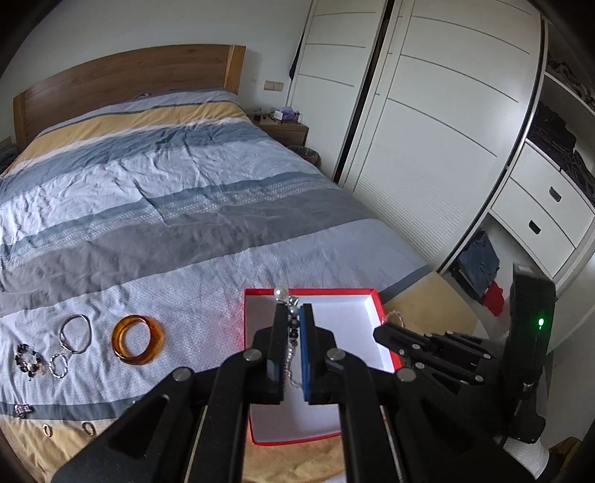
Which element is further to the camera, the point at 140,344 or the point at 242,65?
the point at 242,65

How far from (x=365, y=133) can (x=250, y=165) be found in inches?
35.61

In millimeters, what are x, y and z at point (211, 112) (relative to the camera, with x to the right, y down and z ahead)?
(-467, -769, 1049)

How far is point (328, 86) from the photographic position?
1.301m

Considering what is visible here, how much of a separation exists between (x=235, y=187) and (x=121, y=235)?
12.21 inches

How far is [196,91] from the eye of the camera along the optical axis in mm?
1112

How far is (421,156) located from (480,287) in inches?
31.62

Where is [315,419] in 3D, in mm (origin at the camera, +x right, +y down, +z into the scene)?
(26, 213, 229)

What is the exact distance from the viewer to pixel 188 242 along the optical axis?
38.6cm

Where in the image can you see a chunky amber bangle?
(138, 339)

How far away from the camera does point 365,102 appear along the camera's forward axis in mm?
1140

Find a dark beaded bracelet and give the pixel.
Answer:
(29, 361)

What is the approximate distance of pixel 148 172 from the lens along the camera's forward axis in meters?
0.549

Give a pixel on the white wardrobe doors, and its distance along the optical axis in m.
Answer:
(428, 130), 0.872 m

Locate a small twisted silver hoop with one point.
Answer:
(58,365)

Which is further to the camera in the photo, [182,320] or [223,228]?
[223,228]

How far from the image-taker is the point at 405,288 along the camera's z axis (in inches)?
16.37

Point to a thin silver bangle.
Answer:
[75,333]

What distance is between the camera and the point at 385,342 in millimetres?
181

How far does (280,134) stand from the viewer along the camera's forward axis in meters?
1.516

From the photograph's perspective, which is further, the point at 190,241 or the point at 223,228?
the point at 223,228

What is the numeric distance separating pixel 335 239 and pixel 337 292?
16.4 centimetres
